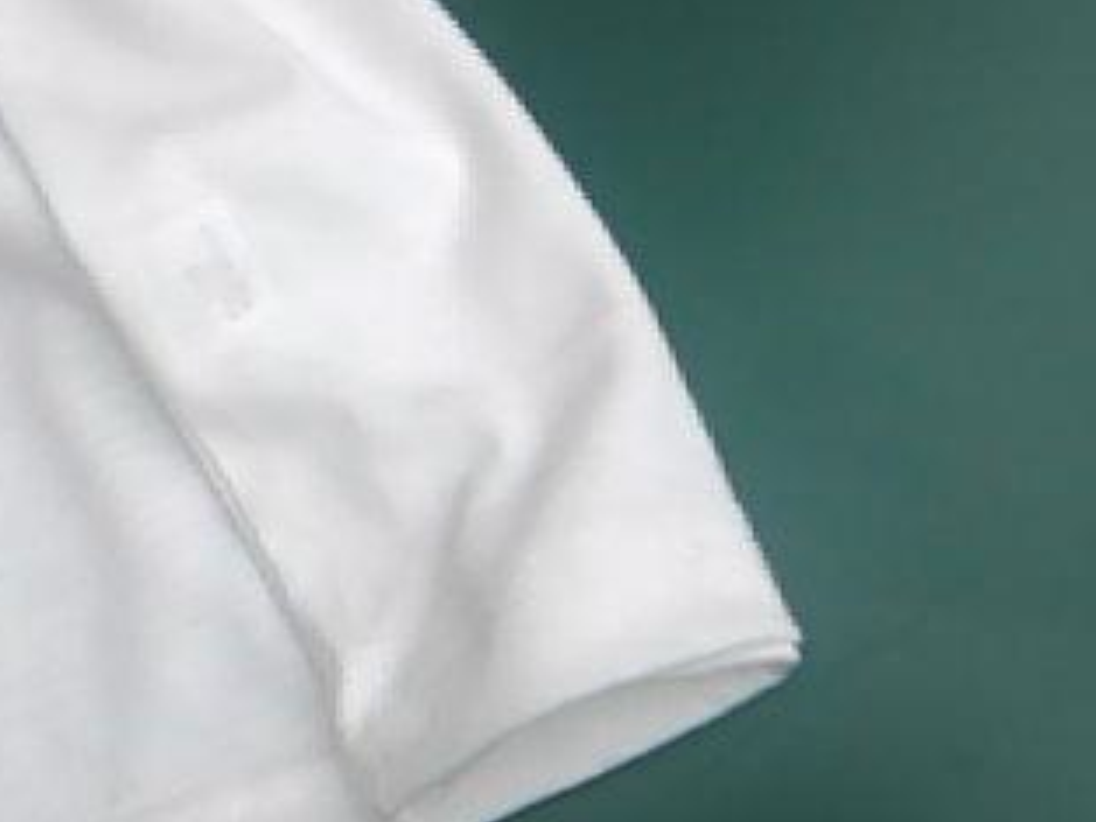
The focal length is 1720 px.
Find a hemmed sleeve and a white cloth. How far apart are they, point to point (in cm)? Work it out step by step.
Hemmed sleeve: pixel (362, 285), depth ≈ 28.1 cm
White cloth: pixel (64, 459), depth ≈ 28.4 cm
Gap across the image ≈ 5.7 cm
Depth gap = 28.4 - 28.1 = 0.3 cm
Total distance = sqrt(gap across the image^2 + depth gap^2) = sqrt(5.7^2 + 0.3^2) = 5.7 cm
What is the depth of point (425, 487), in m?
0.272
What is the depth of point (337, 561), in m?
0.271
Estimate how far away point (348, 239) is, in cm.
28.3
